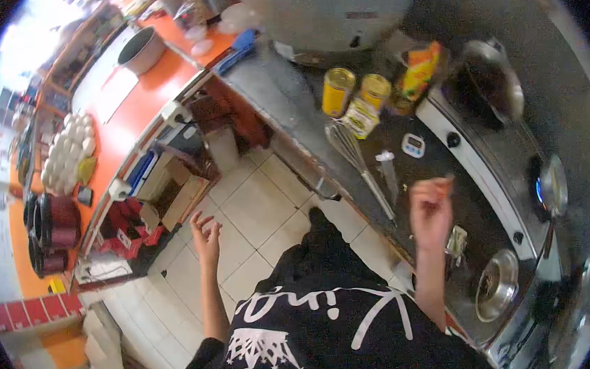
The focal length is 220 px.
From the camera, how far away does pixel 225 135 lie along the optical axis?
1266 millimetres

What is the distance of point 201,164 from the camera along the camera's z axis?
1.205m

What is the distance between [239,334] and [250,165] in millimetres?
1253

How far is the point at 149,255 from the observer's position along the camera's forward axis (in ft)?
4.336

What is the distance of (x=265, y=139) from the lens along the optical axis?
4.380ft

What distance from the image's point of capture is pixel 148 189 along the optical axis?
3.664ft

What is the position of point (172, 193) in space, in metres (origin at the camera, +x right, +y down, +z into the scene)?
(-0.759, 0.050, 1.175)

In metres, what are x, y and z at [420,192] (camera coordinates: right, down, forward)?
(0.205, 0.011, 0.310)

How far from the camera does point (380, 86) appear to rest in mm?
444

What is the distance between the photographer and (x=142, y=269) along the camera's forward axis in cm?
139.6

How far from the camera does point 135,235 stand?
114.7 cm

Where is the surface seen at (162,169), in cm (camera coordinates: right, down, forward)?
(-80.9, -10.4, 113.4)

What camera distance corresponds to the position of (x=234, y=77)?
2.310 feet
